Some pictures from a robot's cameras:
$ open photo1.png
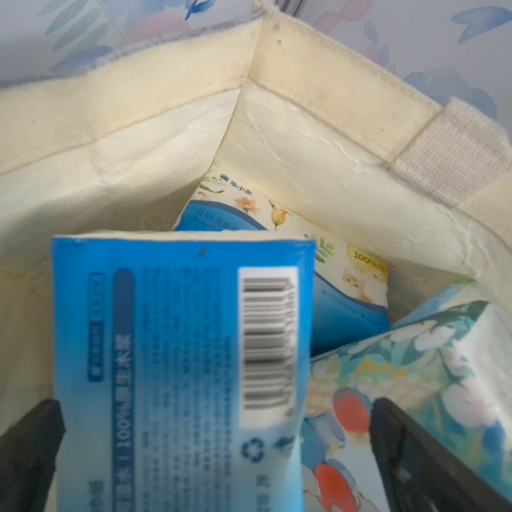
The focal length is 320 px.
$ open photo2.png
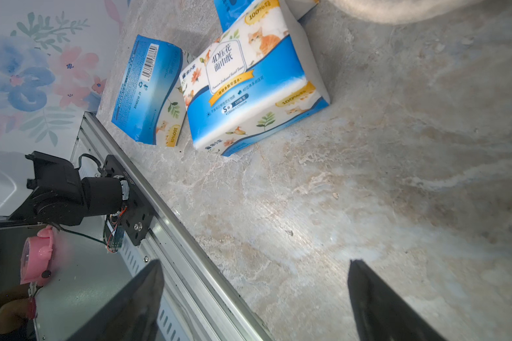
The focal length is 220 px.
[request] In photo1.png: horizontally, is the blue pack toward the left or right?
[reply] left
